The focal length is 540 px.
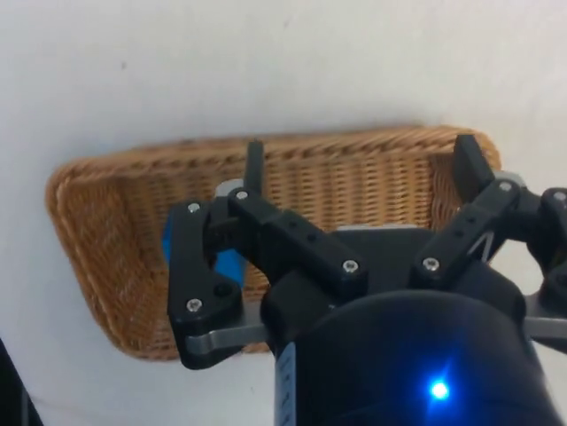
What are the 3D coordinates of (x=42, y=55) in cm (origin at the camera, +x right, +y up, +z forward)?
(-16.3, 11.2, 36.5)

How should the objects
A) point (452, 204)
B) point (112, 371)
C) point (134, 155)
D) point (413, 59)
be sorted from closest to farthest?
point (134, 155) → point (413, 59) → point (452, 204) → point (112, 371)

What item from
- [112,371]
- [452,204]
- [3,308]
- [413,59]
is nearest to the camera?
[413,59]

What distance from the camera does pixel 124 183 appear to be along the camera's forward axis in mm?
404

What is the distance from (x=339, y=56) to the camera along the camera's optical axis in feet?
1.200

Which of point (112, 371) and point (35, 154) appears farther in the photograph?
point (112, 371)

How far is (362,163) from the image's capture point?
39.4 centimetres

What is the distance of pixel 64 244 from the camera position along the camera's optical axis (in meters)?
0.374

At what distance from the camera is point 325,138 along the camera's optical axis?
0.337 meters

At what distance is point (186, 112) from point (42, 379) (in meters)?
0.337

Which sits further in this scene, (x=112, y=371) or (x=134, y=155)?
(x=112, y=371)

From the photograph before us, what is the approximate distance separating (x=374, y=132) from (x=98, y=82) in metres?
0.196

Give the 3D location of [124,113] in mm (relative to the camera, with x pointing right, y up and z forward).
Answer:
(-115, 78, 388)

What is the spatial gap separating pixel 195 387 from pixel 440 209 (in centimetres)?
31.5

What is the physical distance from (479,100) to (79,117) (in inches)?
11.27

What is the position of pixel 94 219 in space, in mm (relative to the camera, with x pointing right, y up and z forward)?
(-137, 2, 388)

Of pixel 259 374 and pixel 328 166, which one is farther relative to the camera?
pixel 259 374

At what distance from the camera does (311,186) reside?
40.8 centimetres

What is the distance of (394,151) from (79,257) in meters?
0.230

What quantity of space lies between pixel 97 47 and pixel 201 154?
10.6 centimetres

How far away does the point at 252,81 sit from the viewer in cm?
37.5

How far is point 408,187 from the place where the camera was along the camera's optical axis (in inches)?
16.09

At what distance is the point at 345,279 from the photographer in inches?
5.32
